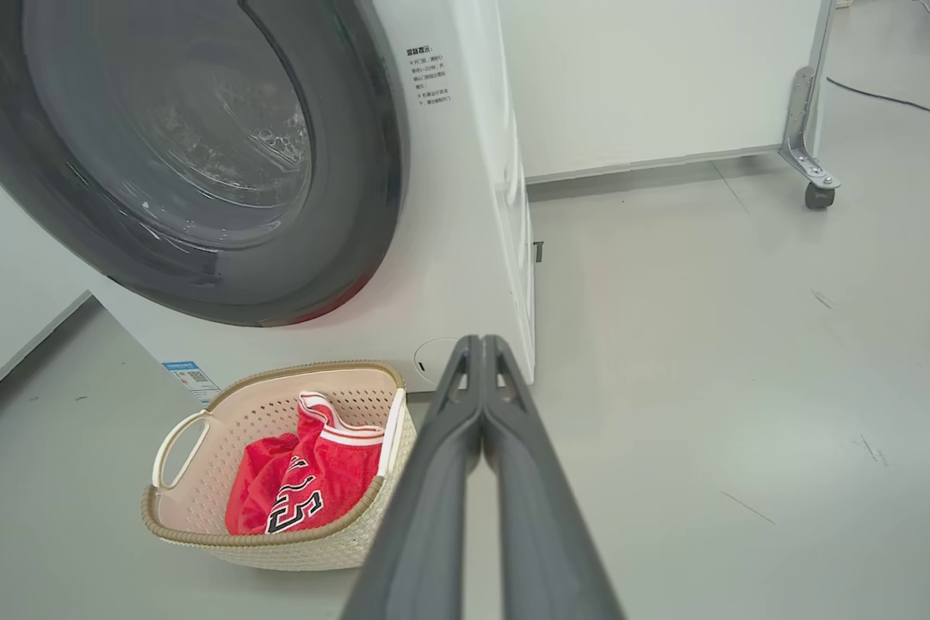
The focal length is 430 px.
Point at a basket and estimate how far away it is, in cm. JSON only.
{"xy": [248, 414], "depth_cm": 58.6}
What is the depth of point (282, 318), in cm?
50.9
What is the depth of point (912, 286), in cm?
61.6
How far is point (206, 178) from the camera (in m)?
0.476
